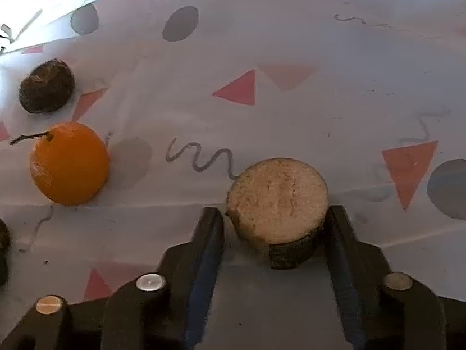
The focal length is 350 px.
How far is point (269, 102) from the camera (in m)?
0.170
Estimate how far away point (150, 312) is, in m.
0.067
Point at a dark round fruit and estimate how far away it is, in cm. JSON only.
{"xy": [47, 88], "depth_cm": 19.1}
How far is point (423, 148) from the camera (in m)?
0.135
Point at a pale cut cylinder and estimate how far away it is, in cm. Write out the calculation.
Pixel: (278, 204)
Edge pixels: (245, 170), (317, 242)
Size in the image = √((317 − 245)² + (242 − 170)²) = 102 px
True size ≈ 3.4 cm
Depth = focal length × true size / size in the image = 350 × 3.4 / 102 = 11.7 cm
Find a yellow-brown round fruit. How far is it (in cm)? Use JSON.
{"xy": [69, 159], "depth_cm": 13.3}
